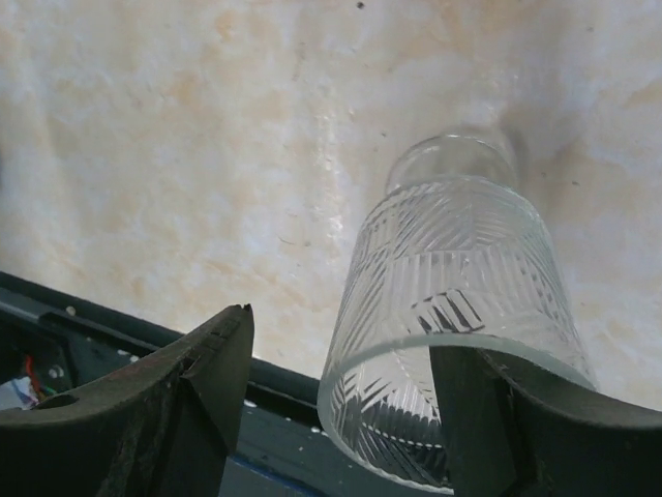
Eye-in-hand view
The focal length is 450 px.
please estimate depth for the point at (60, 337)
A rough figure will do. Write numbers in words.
Forty-four centimetres.
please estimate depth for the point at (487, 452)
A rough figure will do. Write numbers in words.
Eight centimetres.
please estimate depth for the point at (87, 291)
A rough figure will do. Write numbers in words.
Forty centimetres.
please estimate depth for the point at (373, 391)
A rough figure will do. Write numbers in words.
Twelve centimetres.
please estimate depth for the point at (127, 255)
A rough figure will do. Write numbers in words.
Thirty-five centimetres.
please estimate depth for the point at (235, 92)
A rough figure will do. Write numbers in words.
Twenty-five centimetres.
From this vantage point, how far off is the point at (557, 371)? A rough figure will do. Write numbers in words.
Eight centimetres.
